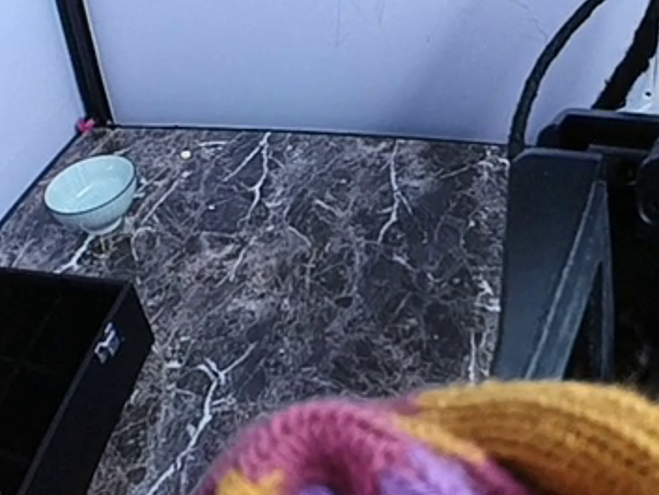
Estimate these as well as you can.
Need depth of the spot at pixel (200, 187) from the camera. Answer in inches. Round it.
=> Around 30 inches.
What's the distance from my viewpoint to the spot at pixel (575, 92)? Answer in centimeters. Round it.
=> 79 centimeters.
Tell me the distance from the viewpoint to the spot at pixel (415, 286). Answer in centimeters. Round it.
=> Maybe 61 centimeters.
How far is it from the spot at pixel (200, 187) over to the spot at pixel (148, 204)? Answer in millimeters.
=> About 67 millimeters.
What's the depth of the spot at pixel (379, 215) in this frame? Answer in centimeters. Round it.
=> Looks like 70 centimeters.
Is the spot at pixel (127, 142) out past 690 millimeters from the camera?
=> yes
